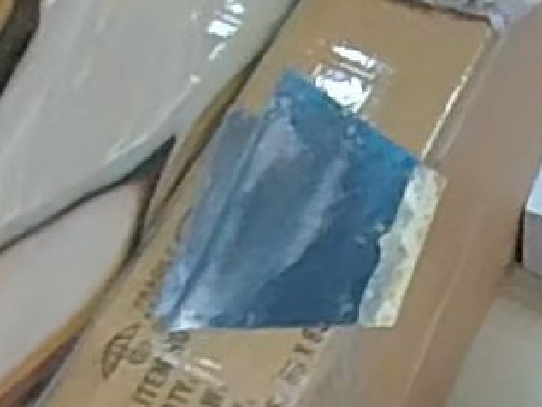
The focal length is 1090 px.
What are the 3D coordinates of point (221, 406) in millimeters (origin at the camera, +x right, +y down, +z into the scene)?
(-20, 91, 513)

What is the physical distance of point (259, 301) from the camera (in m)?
0.53

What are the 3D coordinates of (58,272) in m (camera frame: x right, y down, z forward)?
(-0.088, 0.029, 0.500)

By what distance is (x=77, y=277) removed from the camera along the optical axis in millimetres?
517

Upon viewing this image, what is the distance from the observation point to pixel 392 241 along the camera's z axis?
20.85 inches

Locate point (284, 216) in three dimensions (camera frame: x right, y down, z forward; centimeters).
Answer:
(0.8, 0.6, 54.7)

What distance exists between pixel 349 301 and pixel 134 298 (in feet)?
0.33

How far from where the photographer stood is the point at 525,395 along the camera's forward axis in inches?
53.67

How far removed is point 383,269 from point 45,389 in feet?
0.53

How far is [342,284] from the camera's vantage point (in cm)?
52.9

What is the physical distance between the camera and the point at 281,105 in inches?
22.38

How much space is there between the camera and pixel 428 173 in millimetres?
541

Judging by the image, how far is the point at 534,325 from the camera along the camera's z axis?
4.547 feet

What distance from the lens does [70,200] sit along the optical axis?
0.47 metres
